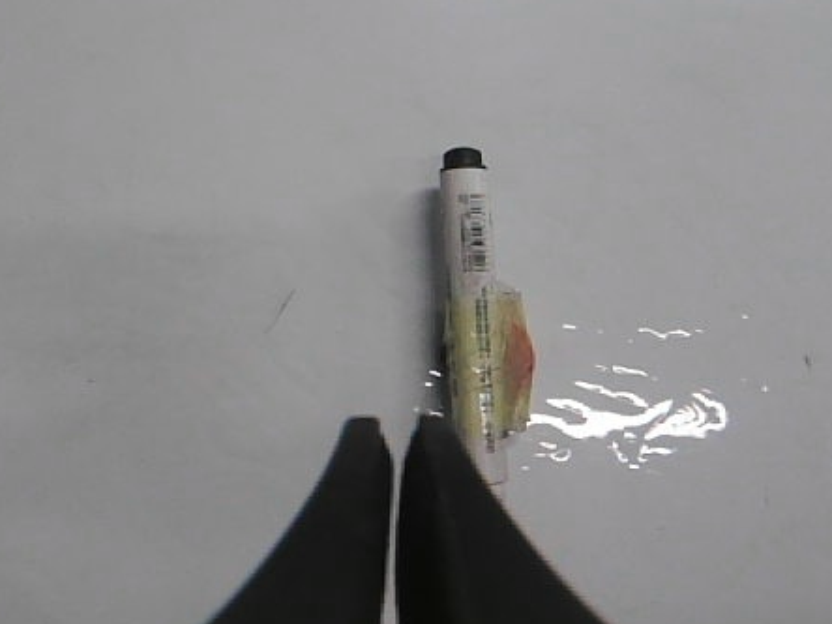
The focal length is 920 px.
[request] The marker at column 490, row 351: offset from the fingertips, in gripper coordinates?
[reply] Right 3.2 cm, down 6.7 cm, forward 15.7 cm.
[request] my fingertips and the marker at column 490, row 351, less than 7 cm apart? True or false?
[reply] False.
